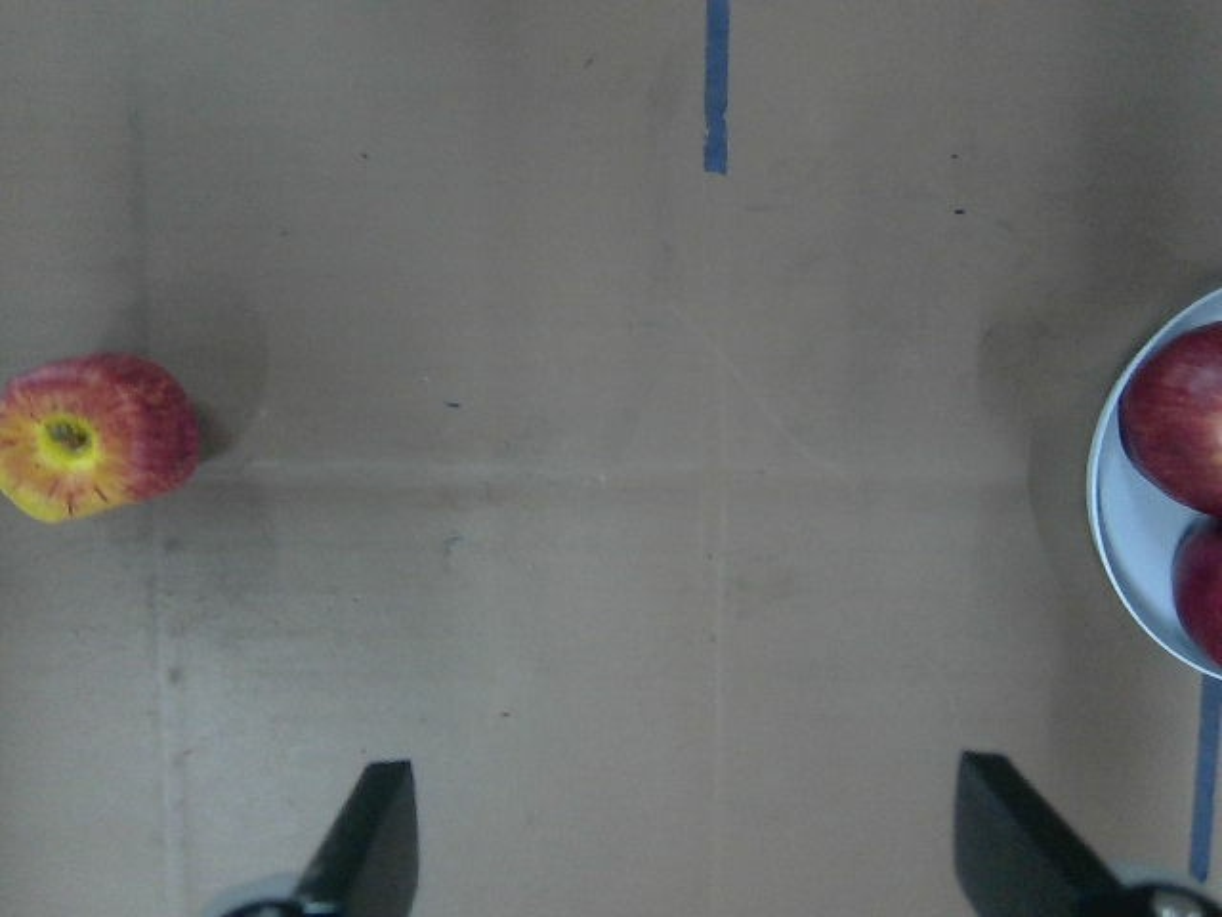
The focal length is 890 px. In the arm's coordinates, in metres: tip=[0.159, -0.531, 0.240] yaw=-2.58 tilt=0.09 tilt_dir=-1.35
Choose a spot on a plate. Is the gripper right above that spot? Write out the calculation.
Plate: at (1138, 524)
Going straight down, the gripper lands at: (630, 581)
Error right in the picture ≈ 0.228 m
Error up in the picture ≈ 0.022 m
Picture right, in the arm's axes = (cos(yaw), sin(yaw)) = (cos(-2.58), sin(-2.58)) = (-0.846, -0.533)
Picture up, in the arm's axes = (-sin(yaw), cos(yaw)) = (0.533, -0.846)
Move = error right · picture right + error up · picture up = 0.228 · (-0.846, -0.533) + 0.022 · (0.533, -0.846) = (-0.181, -0.140) m
Target = tip + move = (0.159, -0.531) + (-0.181, -0.140) = (-0.022, -0.671) m
Length of the move = √((-0.181)² + (-0.140)²) = 0.229 m
Lined up (within 0.02 m)? 0.229 ≥ 0.02, so no
